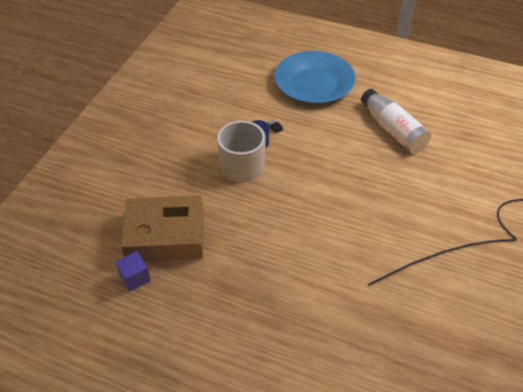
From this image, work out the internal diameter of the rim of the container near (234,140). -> ~7 cm.
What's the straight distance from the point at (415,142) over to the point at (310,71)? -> ~27 cm.
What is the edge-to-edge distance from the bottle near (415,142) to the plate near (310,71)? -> ~3 cm.
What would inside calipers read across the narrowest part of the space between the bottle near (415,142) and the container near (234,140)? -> ~21 cm.
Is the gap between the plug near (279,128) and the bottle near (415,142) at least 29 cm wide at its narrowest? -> Nope.
